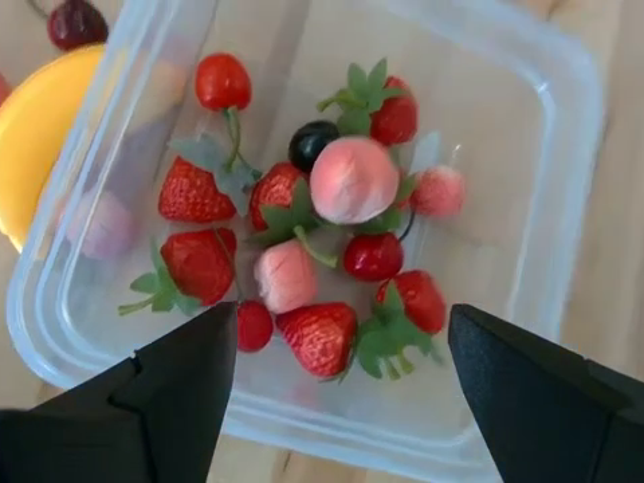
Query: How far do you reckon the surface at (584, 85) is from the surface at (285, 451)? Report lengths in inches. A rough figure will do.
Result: About 8 inches.
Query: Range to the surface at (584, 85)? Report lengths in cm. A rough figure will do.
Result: About 17 centimeters.
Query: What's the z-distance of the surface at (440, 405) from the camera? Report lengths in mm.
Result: About 213 millimeters.
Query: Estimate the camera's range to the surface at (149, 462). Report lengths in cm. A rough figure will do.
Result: About 6 centimeters.
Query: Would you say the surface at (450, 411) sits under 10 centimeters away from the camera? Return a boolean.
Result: False
